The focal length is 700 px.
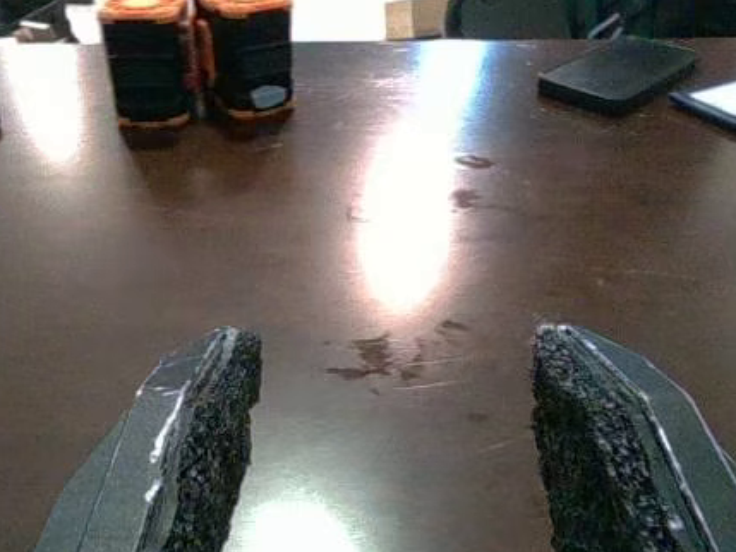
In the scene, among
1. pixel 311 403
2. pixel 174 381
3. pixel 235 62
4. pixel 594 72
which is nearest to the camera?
pixel 174 381

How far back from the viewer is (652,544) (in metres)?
0.071

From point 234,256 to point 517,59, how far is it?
39.2 cm

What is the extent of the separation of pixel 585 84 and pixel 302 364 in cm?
37.9

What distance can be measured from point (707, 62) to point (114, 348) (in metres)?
0.586

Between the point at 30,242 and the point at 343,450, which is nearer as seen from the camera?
the point at 343,450

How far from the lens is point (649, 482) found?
2.96 inches

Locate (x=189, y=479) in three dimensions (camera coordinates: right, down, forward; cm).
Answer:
(-2.0, 2.3, 7.7)

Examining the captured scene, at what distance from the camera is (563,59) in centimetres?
65.4

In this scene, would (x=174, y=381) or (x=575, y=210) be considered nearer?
(x=174, y=381)

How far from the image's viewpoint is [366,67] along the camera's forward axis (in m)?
0.622

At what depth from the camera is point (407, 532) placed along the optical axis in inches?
9.41

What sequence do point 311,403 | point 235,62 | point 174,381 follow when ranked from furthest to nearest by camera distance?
point 235,62, point 311,403, point 174,381

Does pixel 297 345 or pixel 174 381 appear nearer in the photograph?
pixel 174 381

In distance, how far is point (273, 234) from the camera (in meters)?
0.394

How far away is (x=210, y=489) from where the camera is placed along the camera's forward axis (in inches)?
3.28

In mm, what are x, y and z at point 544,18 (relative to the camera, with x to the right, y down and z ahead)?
(224, -328, 925)

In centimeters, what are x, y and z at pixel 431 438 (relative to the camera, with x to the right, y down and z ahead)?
(2.4, 6.2, 27.4)

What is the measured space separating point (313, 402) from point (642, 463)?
21.8cm

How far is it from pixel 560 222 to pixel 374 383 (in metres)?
0.175

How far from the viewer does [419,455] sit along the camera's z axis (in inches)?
10.51

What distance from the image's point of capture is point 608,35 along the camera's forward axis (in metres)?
0.885
